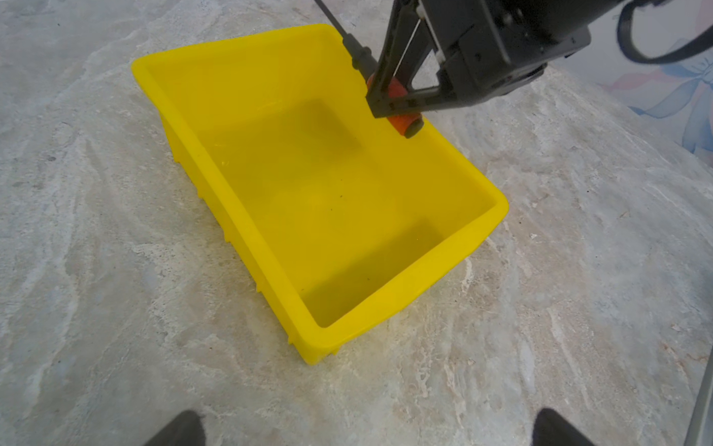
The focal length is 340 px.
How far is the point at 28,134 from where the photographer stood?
0.286 metres

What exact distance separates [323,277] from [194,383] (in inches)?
4.10

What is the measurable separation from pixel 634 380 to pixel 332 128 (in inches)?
13.43

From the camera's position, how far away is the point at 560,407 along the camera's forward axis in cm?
24.8

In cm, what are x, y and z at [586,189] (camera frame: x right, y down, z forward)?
(27.2, -3.7, 39.4)

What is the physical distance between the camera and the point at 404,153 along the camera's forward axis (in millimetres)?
302

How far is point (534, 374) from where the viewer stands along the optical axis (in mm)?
258

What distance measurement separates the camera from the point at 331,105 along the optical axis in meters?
0.362

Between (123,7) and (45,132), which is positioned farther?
(123,7)

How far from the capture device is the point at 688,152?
486 mm

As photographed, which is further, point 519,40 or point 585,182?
point 585,182

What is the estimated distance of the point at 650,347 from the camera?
292 millimetres

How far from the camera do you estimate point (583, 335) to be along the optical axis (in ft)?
0.937

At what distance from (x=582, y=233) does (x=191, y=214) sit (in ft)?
1.240

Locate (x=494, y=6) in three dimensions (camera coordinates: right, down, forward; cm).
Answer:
(5.0, -7.3, 12.3)

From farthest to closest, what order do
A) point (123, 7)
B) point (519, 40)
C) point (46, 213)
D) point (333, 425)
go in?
point (123, 7)
point (46, 213)
point (333, 425)
point (519, 40)

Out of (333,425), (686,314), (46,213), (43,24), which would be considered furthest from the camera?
(43,24)

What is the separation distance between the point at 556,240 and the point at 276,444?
1.000 feet

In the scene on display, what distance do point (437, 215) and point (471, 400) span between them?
0.139m

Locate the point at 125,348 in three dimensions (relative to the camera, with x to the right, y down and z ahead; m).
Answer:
(-0.143, 0.073, 0.215)

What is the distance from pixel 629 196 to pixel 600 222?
7.7cm

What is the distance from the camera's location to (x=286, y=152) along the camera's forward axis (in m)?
0.325

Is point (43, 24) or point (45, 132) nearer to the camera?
point (45, 132)
